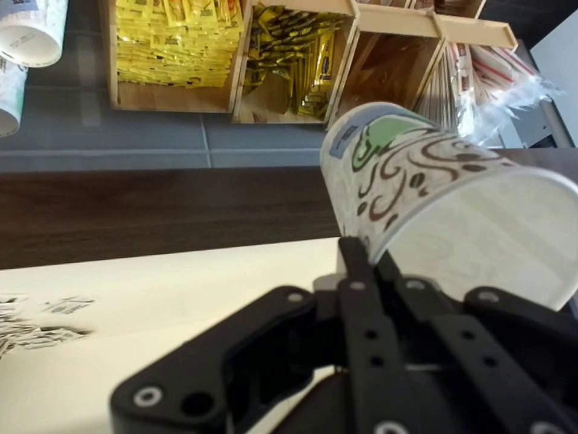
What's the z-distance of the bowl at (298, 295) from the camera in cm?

I don't see a bowl.

Distance from camera: which is greater, point (224, 267) or the white paper cup at (402, 162)?

Point (224, 267), by depth.

